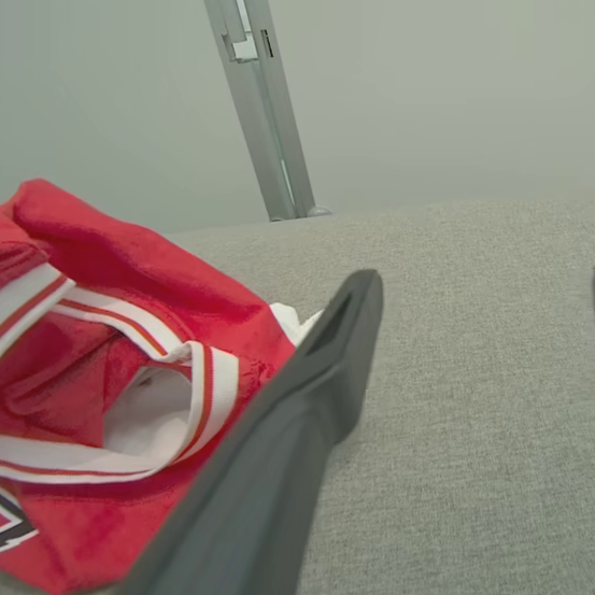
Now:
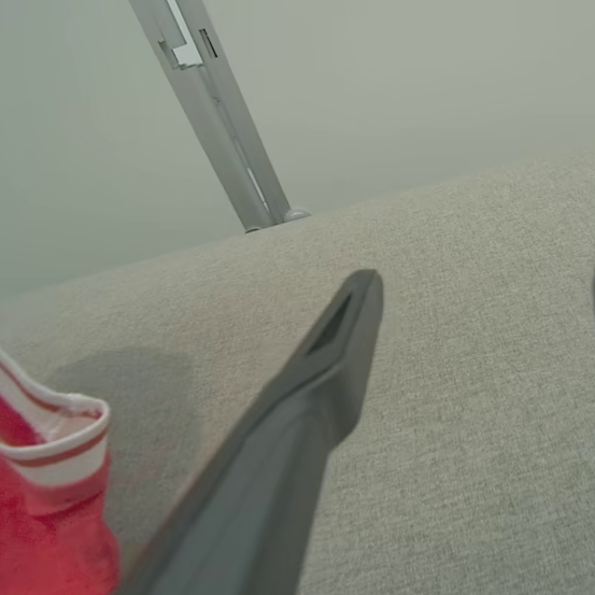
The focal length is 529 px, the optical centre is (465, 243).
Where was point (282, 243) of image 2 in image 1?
[316, 233]
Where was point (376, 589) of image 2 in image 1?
[386, 524]
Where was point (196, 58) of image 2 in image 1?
[252, 54]
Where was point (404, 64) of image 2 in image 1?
[442, 87]
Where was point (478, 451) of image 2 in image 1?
[483, 427]
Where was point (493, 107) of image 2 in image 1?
[518, 138]
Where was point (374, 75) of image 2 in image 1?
[413, 93]
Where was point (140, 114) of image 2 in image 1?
[191, 97]
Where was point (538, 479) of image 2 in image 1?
[533, 455]
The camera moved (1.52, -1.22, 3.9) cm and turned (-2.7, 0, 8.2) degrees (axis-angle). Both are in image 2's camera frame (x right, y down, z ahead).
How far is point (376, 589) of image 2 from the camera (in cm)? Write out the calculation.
Match in image 1: (386, 524)
Lens distortion: small
With the camera's turn undone = (386, 524) rotated by (2.7, 0, -8.2) degrees = (426, 501)
Parallax in y = 501 - 589 = -88 px
Pixels from centre = 501 - 243 = 258 px
Depth = (focal length * move down - pixels from centre * move ahead) / parallax = (529 * (-1.22) - 258 * 3.9) / (-88) = (-645.38 - 1006.2) / (-88) = -1651.58 / (-88) = 18.8 cm
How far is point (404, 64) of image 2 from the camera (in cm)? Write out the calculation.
Match in image 1: (442, 87)
Lens distortion: small
With the camera's turn undone = (442, 87) rotated by (2.7, 0, -8.2) degrees = (418, 65)
Parallax in x = 418 - 404 = 14 px
Pixels from centre = 418 - 465 = -47 px
Depth = (focal length * move right - pixels from centre * move ahead) / parallax = (529 * 1.52 - (-47) * 3.9) / 14 = (804.08 - (-183.3)) / 14 = 987.38 / 14 = 70.5 cm
